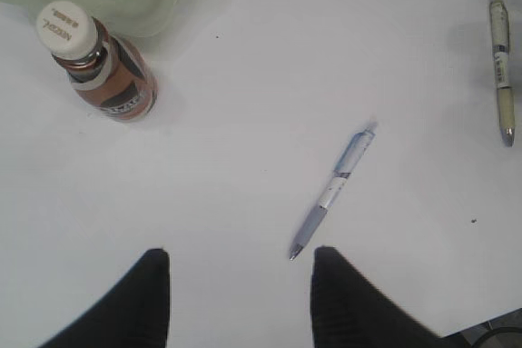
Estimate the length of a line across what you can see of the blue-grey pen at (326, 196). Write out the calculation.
Real size ≈ 14.7 cm
Opposite edges: (289, 256), (372, 122)
Apparent size = √((372 - 289)² + (256 - 122)²) = 158 px
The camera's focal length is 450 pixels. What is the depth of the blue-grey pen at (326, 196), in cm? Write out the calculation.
Distance = focal length · real size / apparent size = 450 · 14.7 / 158 = 41.9 cm
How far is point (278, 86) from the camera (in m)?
0.425
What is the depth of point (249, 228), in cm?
41.4
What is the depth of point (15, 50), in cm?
42.9
